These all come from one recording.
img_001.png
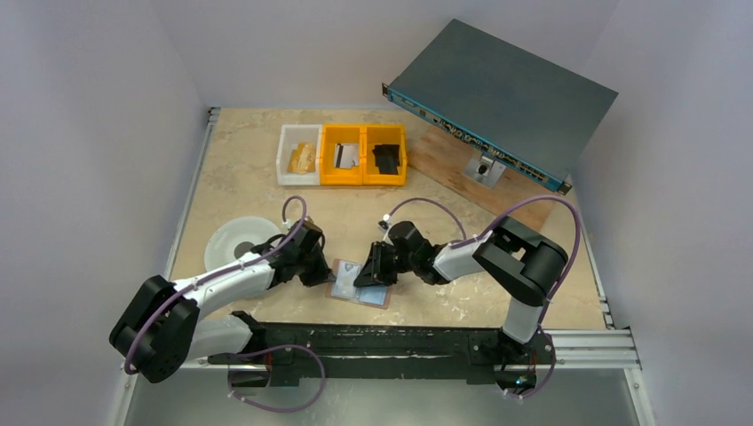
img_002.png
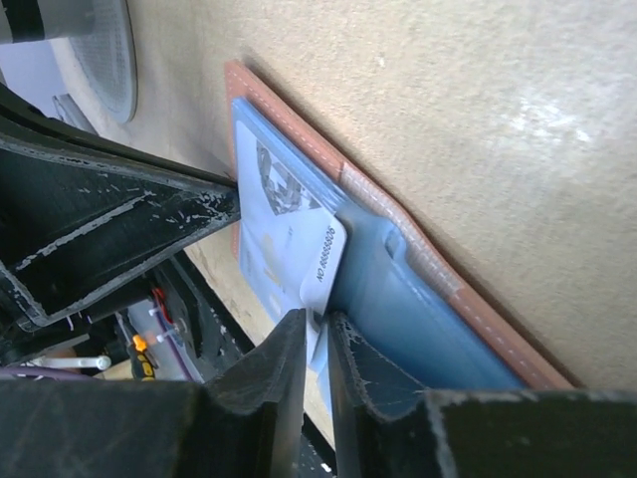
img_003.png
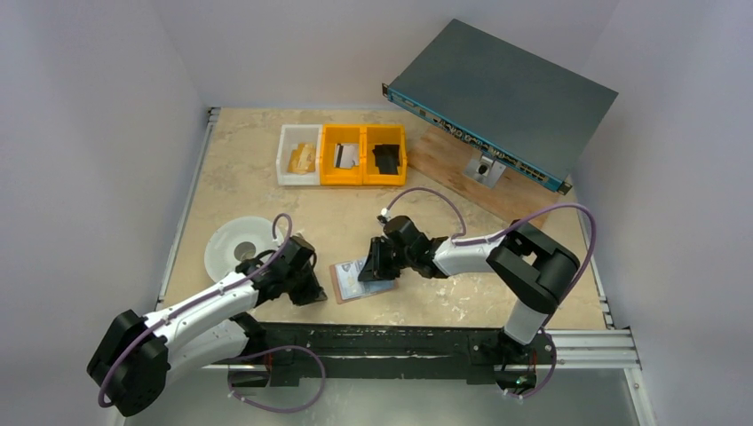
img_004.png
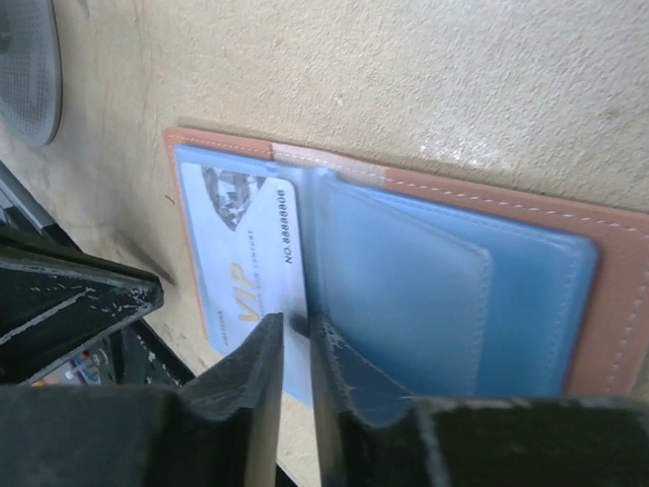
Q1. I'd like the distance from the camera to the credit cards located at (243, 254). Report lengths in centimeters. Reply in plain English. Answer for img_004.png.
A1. 16.1 cm, roughly.

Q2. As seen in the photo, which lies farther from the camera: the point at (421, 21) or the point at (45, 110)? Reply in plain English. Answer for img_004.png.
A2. The point at (45, 110) is further away.

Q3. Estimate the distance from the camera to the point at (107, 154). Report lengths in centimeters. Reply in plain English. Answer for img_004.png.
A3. Depth: 22.4 cm.

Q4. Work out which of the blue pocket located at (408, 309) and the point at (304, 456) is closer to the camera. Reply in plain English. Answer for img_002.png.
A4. Closer: the blue pocket located at (408, 309)

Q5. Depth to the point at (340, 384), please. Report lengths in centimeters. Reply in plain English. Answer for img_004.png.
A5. Depth: 8.4 cm.

